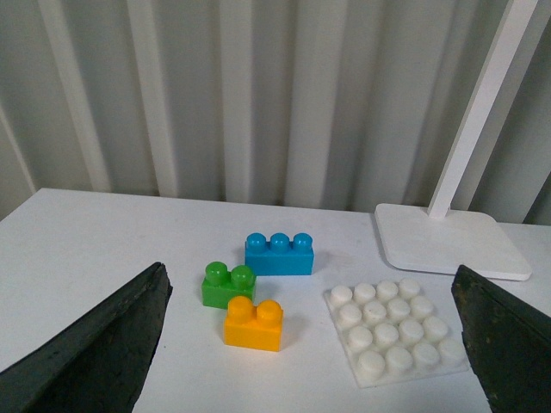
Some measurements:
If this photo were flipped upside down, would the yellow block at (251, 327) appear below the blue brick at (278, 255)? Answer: no
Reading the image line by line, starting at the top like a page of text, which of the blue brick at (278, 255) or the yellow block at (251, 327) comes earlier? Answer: the blue brick
